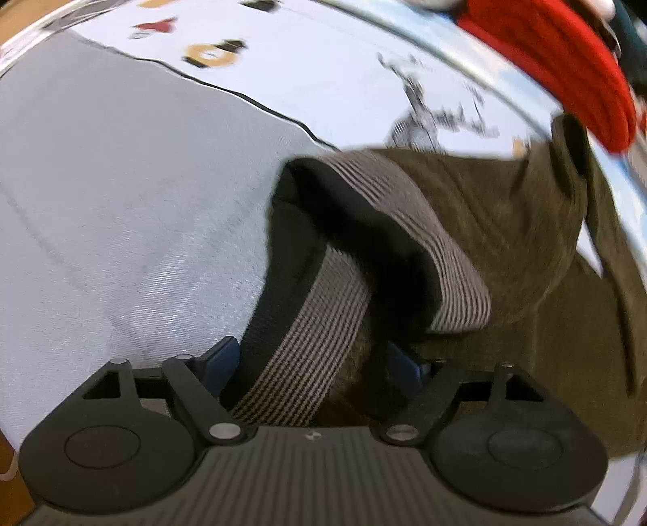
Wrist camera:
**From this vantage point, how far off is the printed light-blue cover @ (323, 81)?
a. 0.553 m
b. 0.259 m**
b.

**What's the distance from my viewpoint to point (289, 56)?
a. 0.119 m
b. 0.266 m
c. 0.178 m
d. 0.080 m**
b.

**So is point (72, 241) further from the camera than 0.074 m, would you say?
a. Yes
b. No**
a.

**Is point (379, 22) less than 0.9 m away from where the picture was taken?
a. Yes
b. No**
a.

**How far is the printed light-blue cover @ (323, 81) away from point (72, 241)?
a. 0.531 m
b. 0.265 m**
b.

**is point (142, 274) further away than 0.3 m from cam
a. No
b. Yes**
a.

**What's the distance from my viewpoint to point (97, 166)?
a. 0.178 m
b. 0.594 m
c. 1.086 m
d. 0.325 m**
a.

